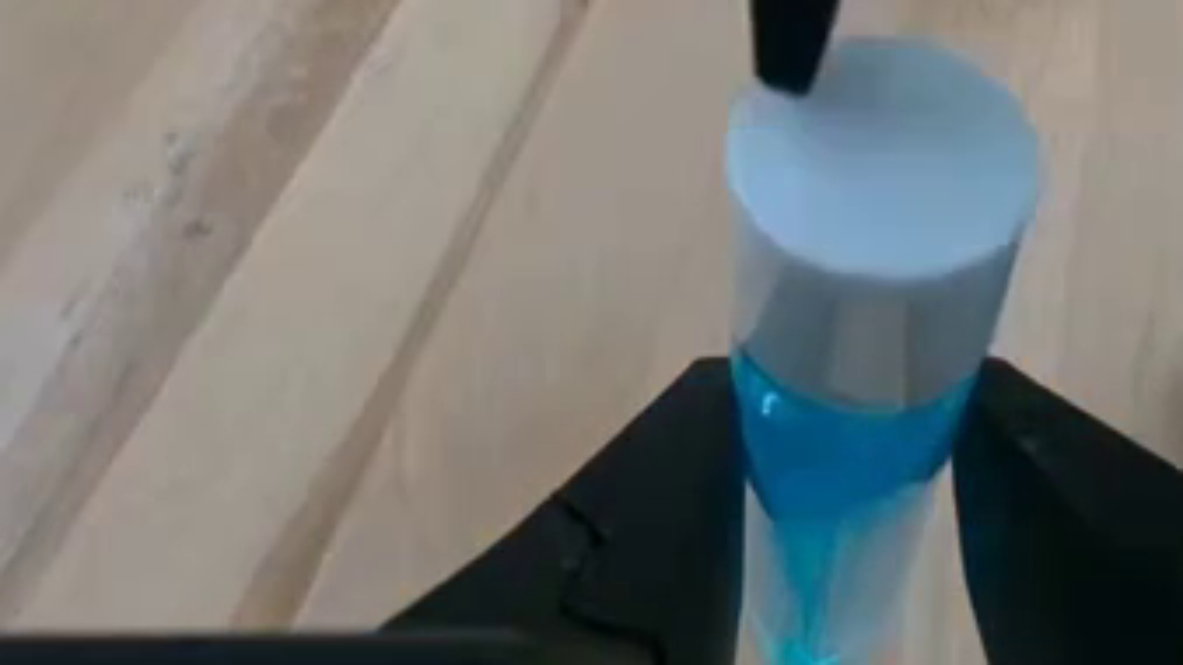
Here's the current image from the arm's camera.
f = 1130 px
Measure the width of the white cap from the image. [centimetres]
1.8 centimeters
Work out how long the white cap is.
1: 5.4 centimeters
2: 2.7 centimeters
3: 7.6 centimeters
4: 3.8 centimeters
2
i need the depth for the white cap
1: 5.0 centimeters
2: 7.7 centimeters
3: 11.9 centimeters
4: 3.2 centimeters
2
